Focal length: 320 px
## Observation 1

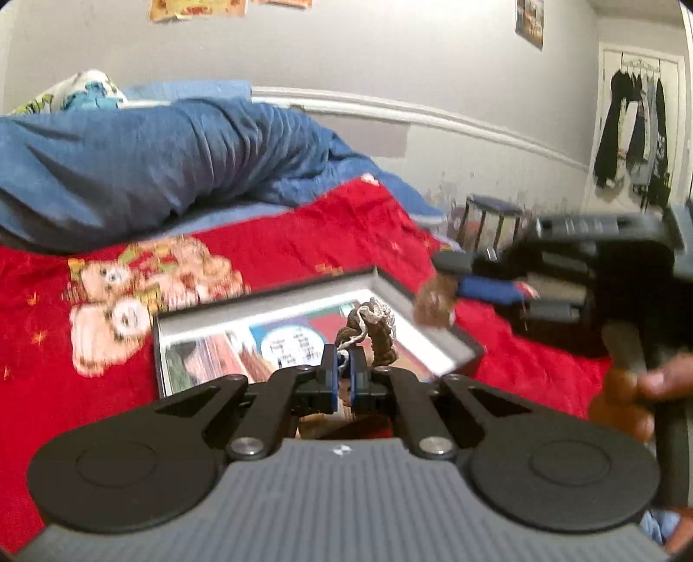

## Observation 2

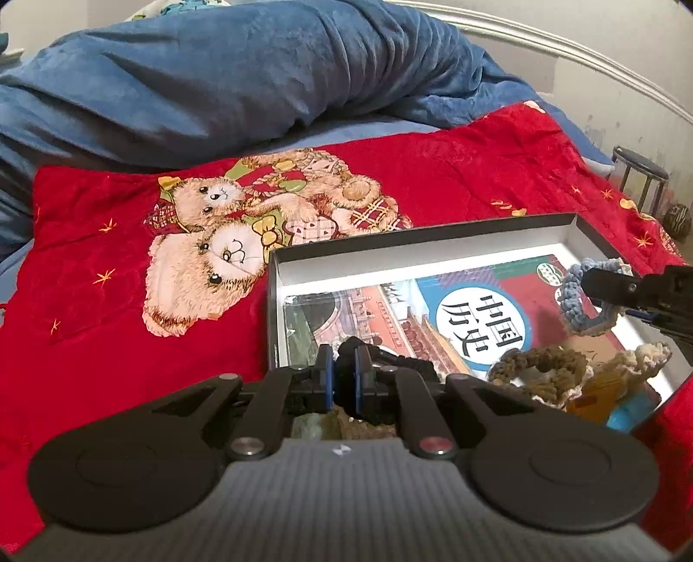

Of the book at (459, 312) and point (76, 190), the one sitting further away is point (76, 190).
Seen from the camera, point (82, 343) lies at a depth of 20.8 cm.
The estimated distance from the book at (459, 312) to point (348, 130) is 50.1 cm.
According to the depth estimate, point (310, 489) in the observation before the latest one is 4.7 cm from the camera.
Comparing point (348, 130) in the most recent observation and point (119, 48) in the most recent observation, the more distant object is point (348, 130) in the most recent observation.
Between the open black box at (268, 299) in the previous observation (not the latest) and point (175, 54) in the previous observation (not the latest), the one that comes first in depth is the open black box at (268, 299) in the previous observation (not the latest).
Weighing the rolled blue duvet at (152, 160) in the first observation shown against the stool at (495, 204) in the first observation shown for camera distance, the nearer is the rolled blue duvet.
